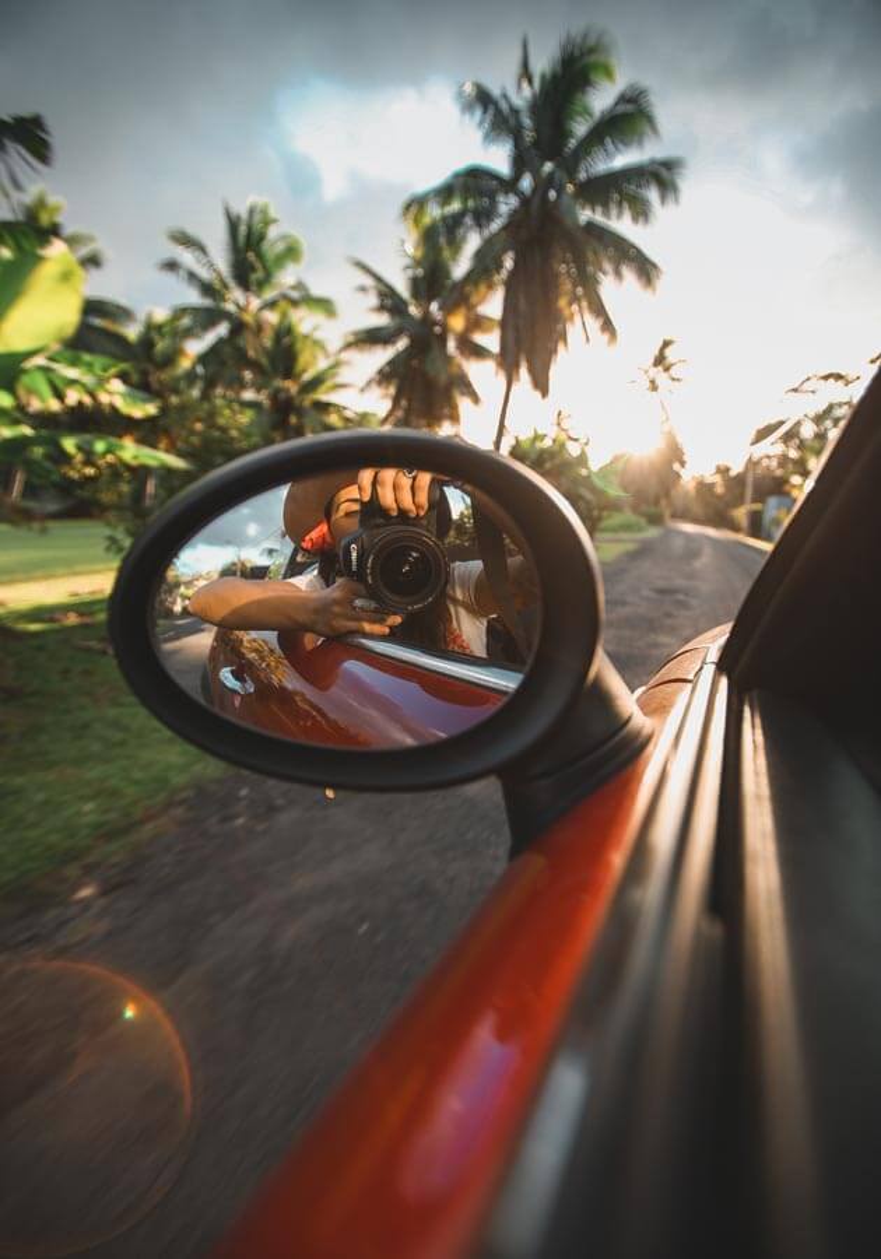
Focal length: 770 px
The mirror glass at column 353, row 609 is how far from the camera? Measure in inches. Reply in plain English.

Roughly 13.7 inches.

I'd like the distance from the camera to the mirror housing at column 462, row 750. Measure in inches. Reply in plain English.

Somewhere near 11.4 inches.

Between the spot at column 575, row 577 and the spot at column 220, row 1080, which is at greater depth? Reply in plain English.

Farther: the spot at column 220, row 1080

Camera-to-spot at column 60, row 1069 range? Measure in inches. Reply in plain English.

Depth: 18.1 inches.

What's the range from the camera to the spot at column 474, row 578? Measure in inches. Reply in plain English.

12.3 inches.

